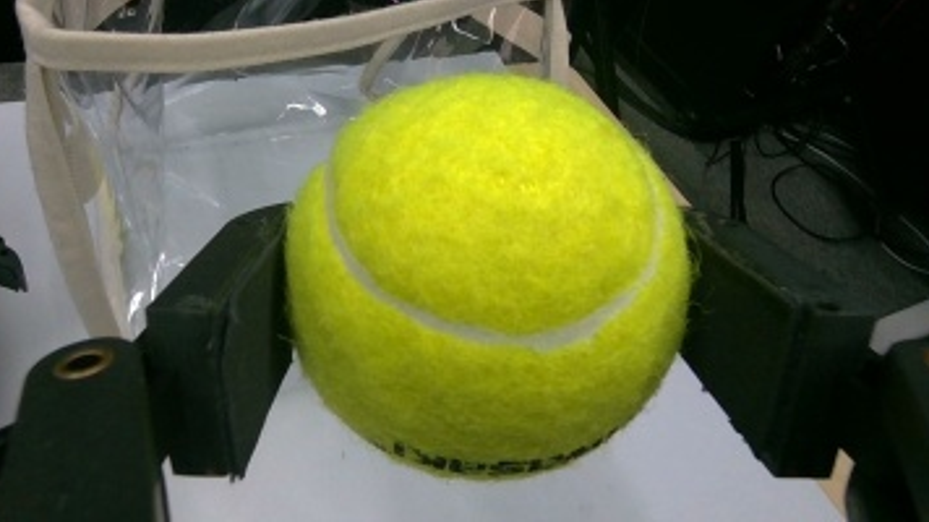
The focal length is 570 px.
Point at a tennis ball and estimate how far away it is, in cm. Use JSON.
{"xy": [489, 262], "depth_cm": 5.6}
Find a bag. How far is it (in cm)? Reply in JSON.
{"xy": [228, 16], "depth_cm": 32.4}
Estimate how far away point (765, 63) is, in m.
1.529
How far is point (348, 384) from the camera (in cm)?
6.5
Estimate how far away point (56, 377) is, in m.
0.060
